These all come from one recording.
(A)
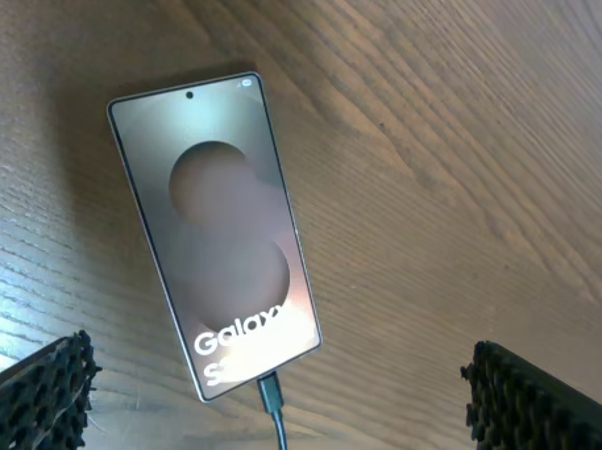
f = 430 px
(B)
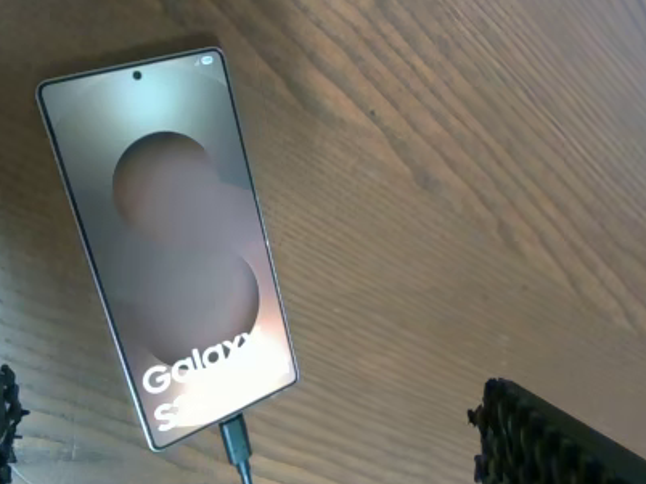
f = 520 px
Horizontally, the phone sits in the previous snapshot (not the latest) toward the left.
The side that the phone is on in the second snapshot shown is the left.
